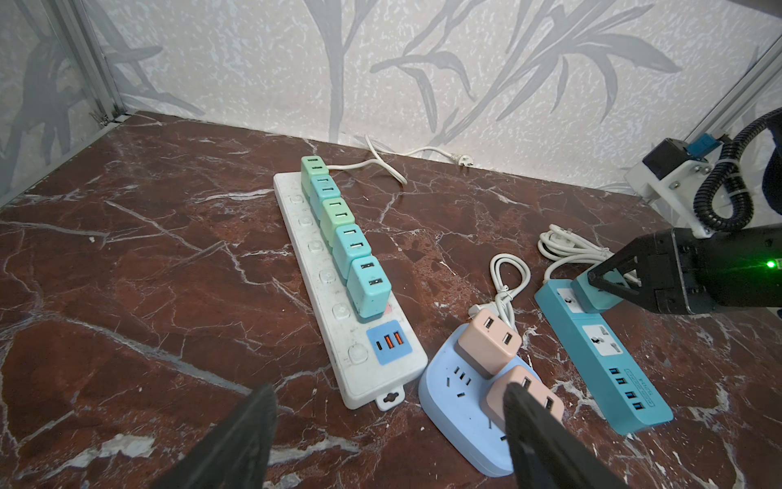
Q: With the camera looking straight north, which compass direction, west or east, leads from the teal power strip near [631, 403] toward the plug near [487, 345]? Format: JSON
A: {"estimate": "west"}
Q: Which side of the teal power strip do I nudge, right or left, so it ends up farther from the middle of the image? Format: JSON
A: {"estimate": "left"}
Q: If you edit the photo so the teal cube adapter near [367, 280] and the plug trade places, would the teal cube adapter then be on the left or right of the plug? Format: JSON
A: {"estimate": "right"}
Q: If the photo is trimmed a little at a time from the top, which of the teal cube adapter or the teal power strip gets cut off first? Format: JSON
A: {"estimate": "the teal cube adapter"}
